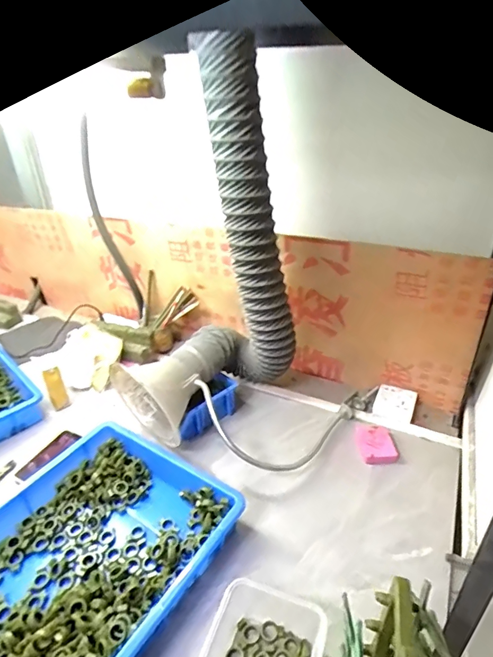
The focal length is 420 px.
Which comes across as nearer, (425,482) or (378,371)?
(425,482)

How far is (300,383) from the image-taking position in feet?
3.750

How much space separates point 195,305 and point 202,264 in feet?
0.491

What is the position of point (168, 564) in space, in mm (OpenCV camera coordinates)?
(-130, 393, 697)

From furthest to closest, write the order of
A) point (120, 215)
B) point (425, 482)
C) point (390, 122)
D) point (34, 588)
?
point (120, 215)
point (390, 122)
point (425, 482)
point (34, 588)

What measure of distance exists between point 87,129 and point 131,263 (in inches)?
14.19

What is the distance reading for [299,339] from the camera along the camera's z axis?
111.1 centimetres

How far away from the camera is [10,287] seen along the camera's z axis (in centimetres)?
162.0

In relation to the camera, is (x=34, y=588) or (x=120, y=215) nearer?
(x=34, y=588)

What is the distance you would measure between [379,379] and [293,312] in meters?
0.273

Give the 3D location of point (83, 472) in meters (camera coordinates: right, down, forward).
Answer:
(-0.326, 0.289, 0.835)

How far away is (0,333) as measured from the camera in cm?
136.3

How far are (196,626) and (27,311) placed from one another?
1.205 meters

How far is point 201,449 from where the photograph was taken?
3.105 ft

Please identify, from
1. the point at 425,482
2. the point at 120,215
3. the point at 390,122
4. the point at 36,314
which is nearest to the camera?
the point at 425,482

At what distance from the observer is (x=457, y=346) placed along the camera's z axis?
91.6 centimetres

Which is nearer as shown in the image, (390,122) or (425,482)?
(425,482)

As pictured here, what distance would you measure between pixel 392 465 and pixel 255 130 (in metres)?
0.716

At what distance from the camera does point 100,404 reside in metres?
1.118

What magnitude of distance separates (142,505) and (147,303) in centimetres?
57.9

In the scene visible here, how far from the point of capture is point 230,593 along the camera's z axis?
0.614m

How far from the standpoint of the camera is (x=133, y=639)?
55.7 centimetres

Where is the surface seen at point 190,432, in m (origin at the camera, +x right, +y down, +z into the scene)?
(-0.125, 0.232, 0.934)
